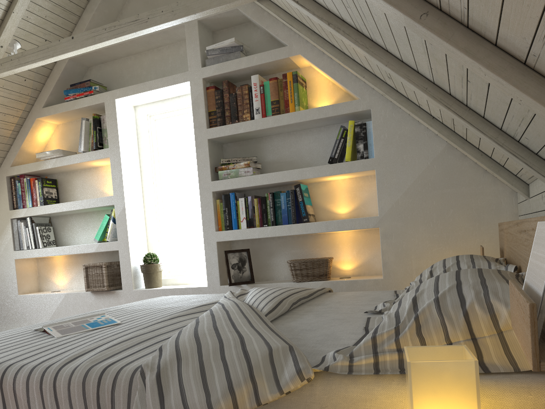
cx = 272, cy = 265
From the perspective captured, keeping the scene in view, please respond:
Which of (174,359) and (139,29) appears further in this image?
(139,29)

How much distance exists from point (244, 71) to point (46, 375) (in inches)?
92.7

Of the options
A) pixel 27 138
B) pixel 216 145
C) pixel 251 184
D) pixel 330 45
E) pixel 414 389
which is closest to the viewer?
pixel 414 389

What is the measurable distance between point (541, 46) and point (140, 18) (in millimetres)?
2287

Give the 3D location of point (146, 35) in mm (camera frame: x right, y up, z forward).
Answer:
(-836, 1519, 3094)

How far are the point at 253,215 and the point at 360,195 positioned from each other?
671 millimetres

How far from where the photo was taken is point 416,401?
63 cm

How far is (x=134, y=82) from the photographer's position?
3.40 metres

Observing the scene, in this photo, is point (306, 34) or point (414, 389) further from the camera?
point (306, 34)

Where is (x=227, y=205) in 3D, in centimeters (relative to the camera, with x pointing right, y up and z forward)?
(-29, 38, 299)

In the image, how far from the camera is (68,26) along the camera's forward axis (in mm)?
3267

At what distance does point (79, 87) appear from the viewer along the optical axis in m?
3.34

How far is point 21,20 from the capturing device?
300 cm

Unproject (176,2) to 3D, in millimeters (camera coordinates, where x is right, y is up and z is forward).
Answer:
(-487, 1339, 2384)

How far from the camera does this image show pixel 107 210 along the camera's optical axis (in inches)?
141

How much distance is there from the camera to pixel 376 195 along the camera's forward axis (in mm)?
2799

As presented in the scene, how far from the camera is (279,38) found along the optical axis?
2.75m

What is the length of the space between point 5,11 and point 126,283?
6.06 ft

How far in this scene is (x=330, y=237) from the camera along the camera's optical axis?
293cm

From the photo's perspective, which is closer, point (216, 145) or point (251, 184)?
point (251, 184)

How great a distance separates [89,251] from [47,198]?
62cm

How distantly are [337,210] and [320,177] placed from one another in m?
0.27

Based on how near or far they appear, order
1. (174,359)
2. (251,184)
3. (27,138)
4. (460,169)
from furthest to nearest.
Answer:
(27,138) > (251,184) > (460,169) > (174,359)
